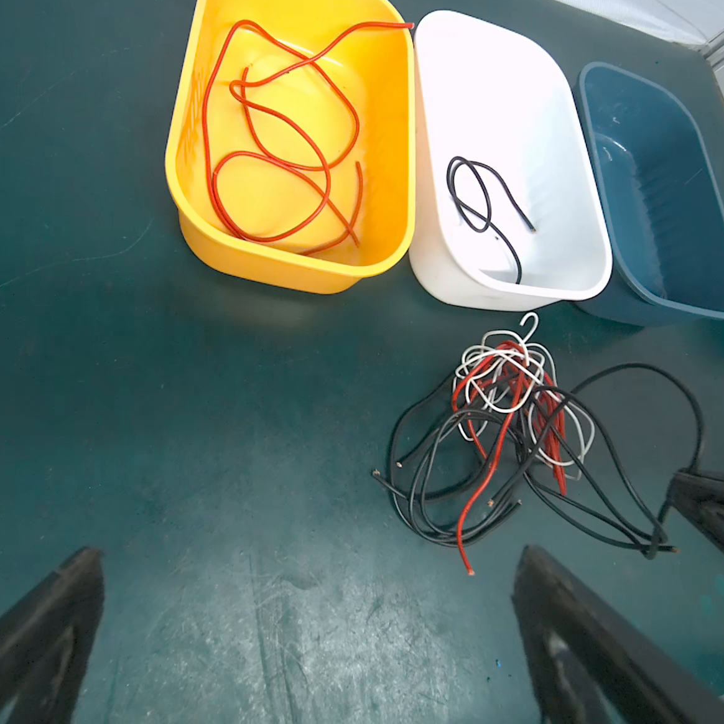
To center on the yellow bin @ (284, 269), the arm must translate left.
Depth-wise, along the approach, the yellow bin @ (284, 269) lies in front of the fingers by 195 mm.
